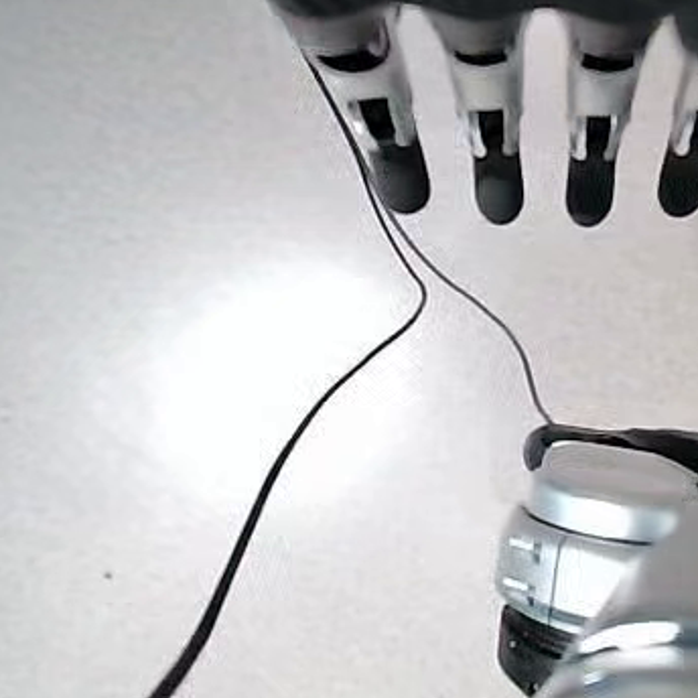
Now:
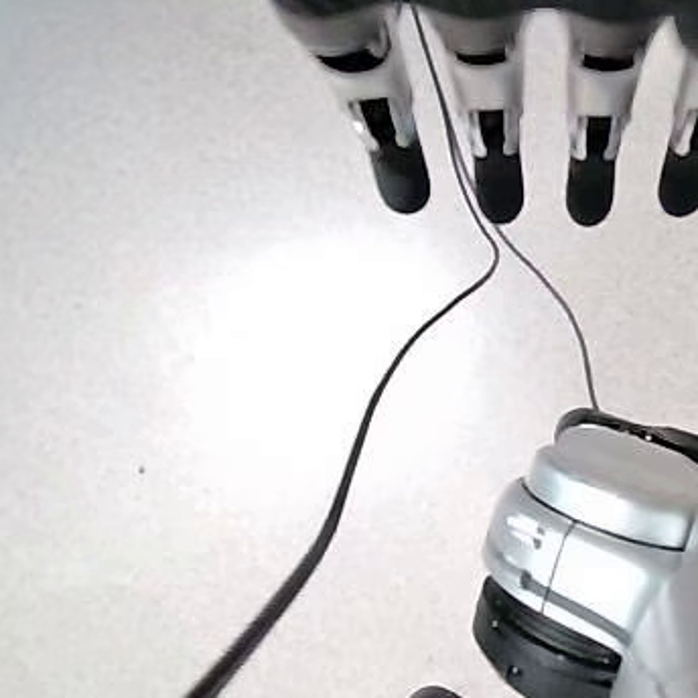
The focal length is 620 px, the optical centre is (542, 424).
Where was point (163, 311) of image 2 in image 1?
[96, 407]
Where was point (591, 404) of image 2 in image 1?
[546, 420]
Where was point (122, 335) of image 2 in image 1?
[58, 440]
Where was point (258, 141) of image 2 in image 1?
[160, 214]
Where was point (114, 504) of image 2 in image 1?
[87, 613]
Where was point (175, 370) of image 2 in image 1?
[122, 465]
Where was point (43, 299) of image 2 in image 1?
out of view
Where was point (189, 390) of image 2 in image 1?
[141, 483]
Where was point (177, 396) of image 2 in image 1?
[130, 491]
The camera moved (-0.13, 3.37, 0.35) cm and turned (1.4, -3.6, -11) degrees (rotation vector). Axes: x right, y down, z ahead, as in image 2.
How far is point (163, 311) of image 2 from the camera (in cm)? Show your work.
In image 1: (96, 407)
Lens distortion: too large to triangulate
Depth by eye ≈ 61.4 cm
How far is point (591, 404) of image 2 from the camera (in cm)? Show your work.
In image 1: (546, 420)
Lens distortion: small
Without the rotation = (546, 420) rotated by (-1.4, 3.6, 11) degrees = (584, 440)
Parallax in y = 440 − 404 = 36 px
Pixels from centre = 440 − 424 = 16 px
Depth = (focal length × move down − pixels from centre × move ahead) ÷ parallax = (620 × 3.37 − 16 × 0.35) ÷ 36 = (2089.4 − 5.6) ÷ 36 = 2083.8 ÷ 36 = 57.9 cm
